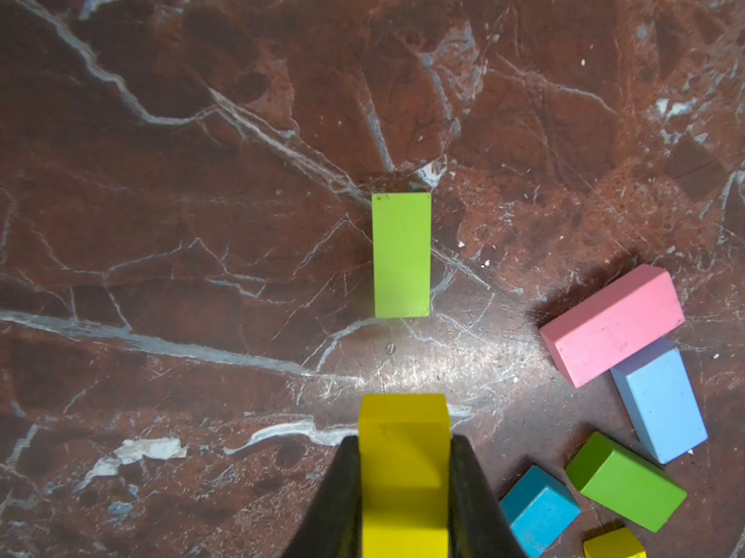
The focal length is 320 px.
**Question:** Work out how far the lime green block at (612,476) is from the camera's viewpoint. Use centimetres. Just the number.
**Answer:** 17.0

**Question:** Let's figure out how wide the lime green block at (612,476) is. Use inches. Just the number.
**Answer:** 1.2

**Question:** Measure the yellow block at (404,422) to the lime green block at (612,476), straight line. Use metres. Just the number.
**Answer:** 0.154

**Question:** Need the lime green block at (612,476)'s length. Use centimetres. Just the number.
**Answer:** 6.3

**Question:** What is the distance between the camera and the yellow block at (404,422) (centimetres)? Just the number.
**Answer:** 8.4

